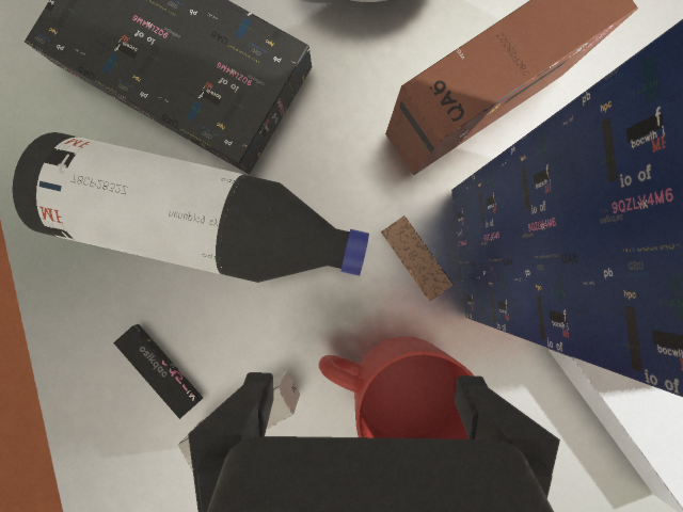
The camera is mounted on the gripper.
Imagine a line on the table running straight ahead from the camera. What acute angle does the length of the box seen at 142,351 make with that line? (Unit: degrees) 46 deg
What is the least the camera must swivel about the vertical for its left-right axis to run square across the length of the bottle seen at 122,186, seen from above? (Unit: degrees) 81 deg
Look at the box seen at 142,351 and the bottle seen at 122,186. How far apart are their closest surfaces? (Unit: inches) 2.2 inches
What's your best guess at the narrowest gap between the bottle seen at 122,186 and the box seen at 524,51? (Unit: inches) 2.4 inches
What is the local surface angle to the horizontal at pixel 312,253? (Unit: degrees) 36 deg
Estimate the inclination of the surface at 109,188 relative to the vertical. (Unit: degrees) 85 deg
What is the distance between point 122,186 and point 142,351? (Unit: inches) 4.9 inches
